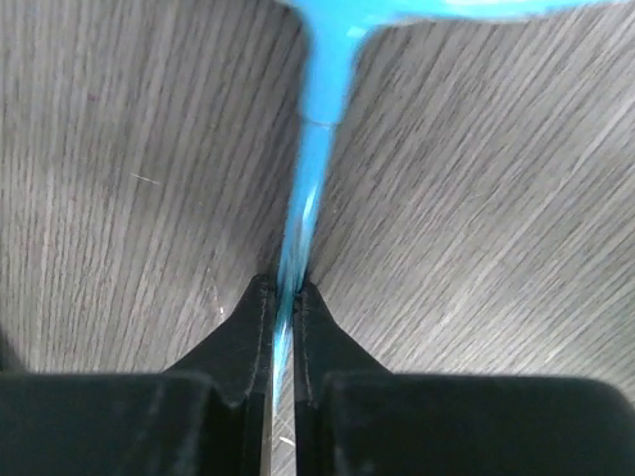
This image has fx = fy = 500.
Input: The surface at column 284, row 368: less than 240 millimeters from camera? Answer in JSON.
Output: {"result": true}
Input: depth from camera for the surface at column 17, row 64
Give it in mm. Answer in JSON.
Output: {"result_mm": 117}
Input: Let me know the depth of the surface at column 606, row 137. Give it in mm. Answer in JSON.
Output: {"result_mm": 115}
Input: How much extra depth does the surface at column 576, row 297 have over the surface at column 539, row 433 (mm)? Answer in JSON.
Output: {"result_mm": 110}
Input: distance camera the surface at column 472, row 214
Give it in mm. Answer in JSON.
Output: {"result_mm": 131}
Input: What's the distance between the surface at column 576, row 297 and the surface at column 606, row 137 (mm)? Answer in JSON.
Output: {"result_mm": 49}
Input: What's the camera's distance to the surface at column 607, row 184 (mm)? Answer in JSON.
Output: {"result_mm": 122}
